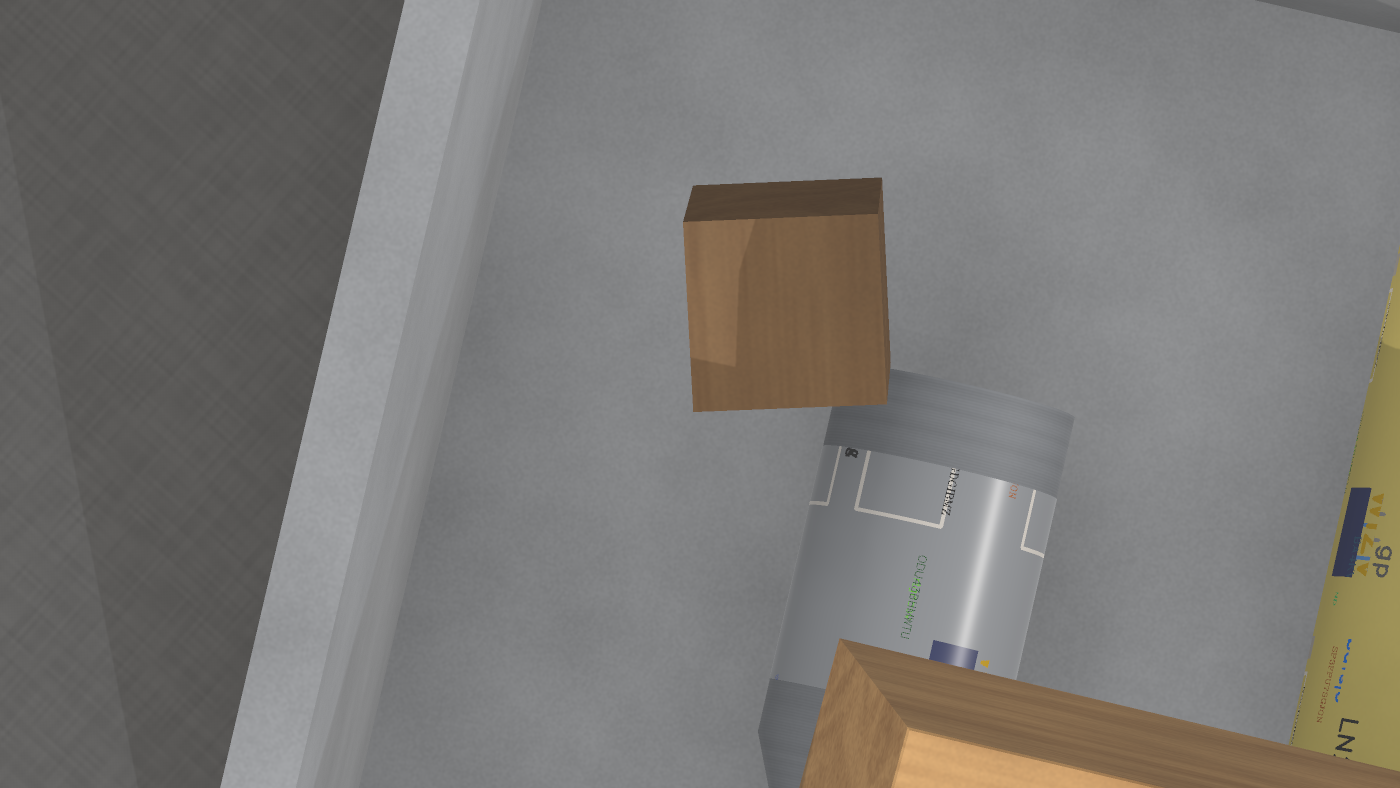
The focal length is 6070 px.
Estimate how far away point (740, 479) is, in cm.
111.1
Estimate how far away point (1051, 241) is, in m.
1.114
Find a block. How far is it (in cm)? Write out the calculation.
Location: (787, 294)
Endpoints: (687, 299), (886, 290)
Apparent span = √((886 − 687)² + (299 − 290)²) = 199 px
Real span ≈ 3.4 cm
Depth = focal length × real span / apparent span = 6070 × 3.4 / 199 = 103.7 cm
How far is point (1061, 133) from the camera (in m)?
1.116
